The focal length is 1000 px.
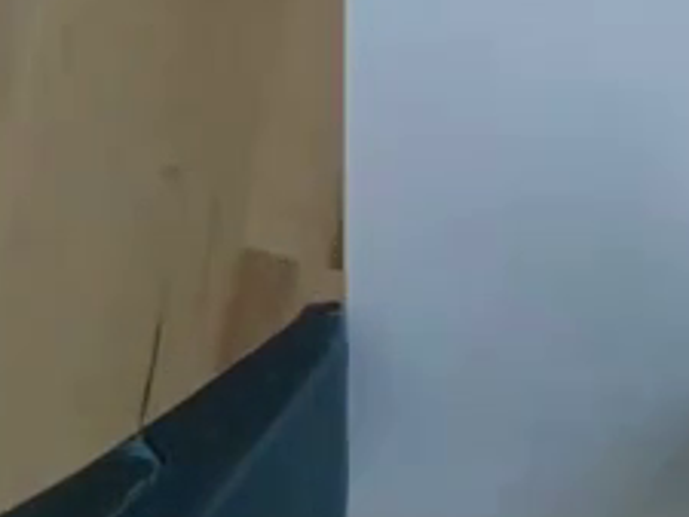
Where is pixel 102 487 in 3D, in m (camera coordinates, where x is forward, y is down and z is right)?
(0.069, 0.015, -0.015)

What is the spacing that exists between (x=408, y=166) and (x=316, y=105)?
64mm

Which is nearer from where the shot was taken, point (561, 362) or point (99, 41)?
point (561, 362)

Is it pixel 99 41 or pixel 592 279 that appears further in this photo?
pixel 99 41

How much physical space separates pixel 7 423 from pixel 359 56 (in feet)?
0.337

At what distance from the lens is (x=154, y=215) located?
16.9cm

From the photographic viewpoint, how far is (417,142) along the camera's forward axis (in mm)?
102

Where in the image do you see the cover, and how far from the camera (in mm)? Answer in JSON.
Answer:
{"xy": [574, 93], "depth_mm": 99}

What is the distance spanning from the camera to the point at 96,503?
67 millimetres

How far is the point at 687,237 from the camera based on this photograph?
96mm

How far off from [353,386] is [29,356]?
0.089 meters

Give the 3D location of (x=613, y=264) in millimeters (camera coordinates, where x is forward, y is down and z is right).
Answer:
(97, 1, 27)

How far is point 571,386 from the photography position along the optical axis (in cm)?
9.8

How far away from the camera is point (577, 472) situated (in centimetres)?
9.7

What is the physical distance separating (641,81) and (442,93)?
0.067 feet

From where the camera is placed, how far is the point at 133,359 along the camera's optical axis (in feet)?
0.561

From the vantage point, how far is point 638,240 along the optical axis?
97 millimetres
